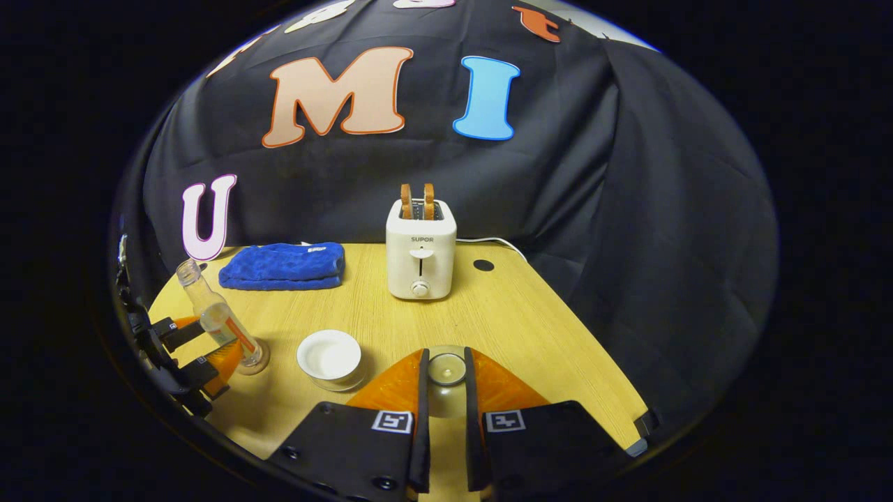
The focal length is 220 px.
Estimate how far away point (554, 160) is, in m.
0.537
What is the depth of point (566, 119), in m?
0.468
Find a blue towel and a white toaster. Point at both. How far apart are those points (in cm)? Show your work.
Blue towel: pixel (271, 267), depth ≈ 41.7 cm
White toaster: pixel (420, 239), depth ≈ 36.3 cm
Difference in the image plane ≈ 38.4 cm
Depth difference = 41.7 − 36.3 = 5.4 cm
Total distance = √(difference in the image plane² + depth difference²) = √(38.4² + 5.4²) = 38.8 cm
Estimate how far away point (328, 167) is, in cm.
49.2
